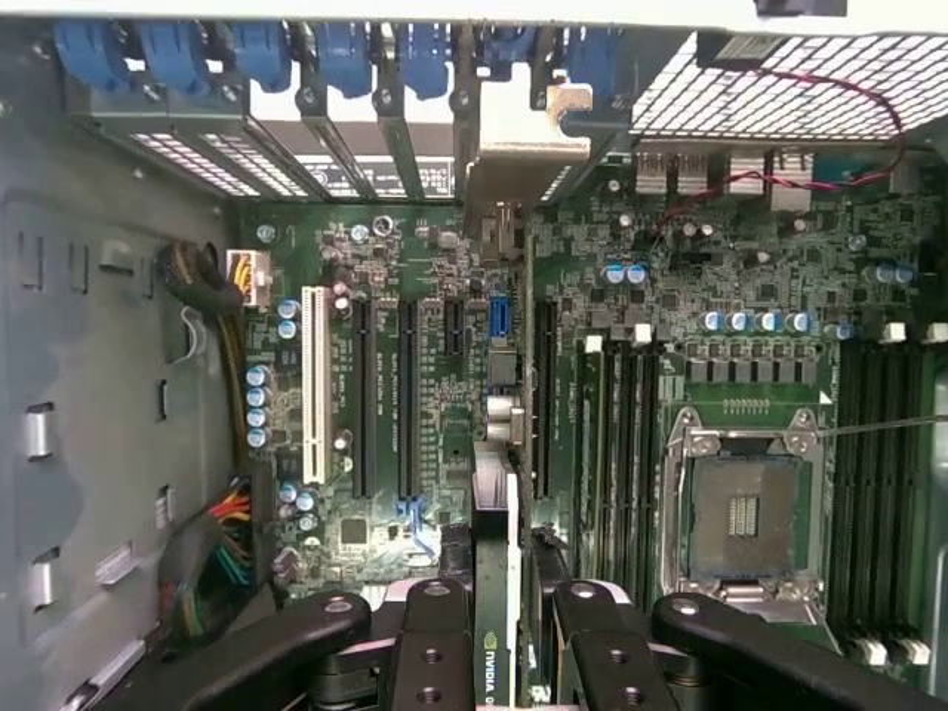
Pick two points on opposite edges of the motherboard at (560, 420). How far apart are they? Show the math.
Actual size ≈ 30.9 cm
Endpoints: (248, 411), (918, 432)
Size in the image = √((918 − 248)² + (432 − 411)²) = 670 px
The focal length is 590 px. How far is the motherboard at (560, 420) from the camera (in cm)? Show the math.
Depth = focal length × actual size ÷ size in the image = 590 × 30.9 ÷ 670 = 27.2 cm
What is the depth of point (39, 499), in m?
0.146
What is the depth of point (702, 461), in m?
0.269
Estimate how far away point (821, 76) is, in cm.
15.7
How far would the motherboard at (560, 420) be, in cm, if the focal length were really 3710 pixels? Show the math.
Depth = focal length × actual size ÷ size in the image = 3710 × 30.9 ÷ 670 = 171.1 cm
